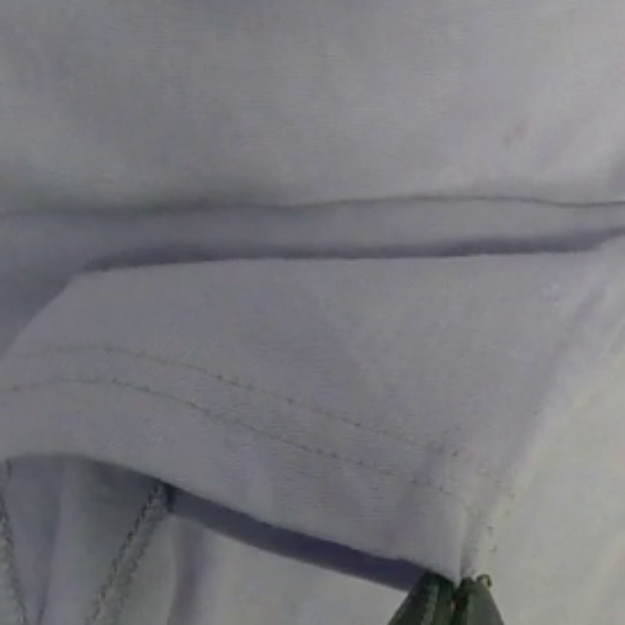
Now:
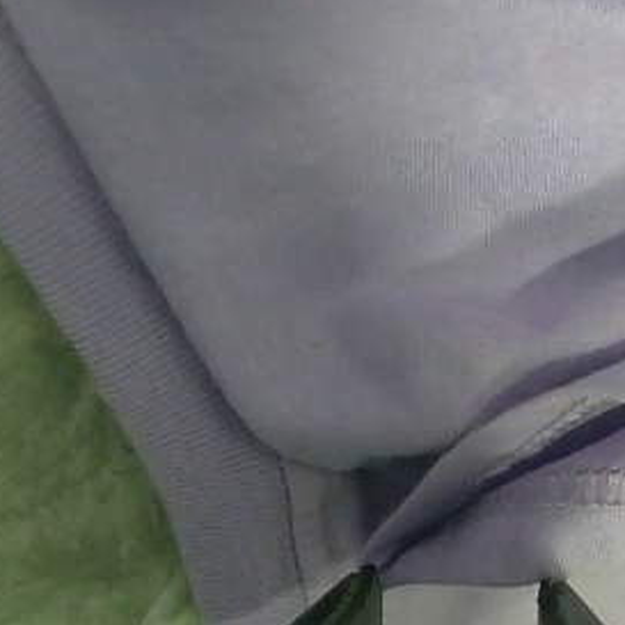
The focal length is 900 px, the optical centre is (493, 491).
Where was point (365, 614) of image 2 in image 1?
on the gripper
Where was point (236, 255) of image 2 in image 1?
out of view
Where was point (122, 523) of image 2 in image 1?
out of view
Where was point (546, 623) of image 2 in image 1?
on the gripper
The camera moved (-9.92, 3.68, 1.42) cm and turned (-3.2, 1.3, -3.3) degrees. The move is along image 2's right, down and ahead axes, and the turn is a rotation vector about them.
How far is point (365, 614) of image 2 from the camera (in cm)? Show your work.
Same point in image 1: it moves with the camera, so can't triangulate
Depth ≈ 13.1 cm
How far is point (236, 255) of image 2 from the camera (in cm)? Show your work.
Same point in image 1: out of view, so can't triangulate
Depth ≈ 12.6 cm
